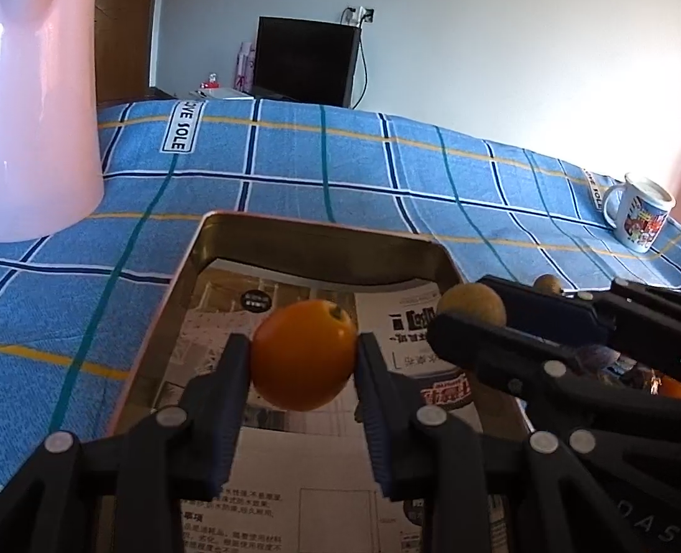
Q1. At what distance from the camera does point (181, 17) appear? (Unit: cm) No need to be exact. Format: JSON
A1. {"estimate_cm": 271}

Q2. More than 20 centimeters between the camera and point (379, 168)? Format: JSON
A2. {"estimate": true}

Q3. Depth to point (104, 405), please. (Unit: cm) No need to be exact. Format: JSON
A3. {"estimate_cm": 14}

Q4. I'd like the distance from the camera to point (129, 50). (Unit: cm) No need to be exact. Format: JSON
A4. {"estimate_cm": 309}

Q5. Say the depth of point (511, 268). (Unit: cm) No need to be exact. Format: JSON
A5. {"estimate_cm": 32}

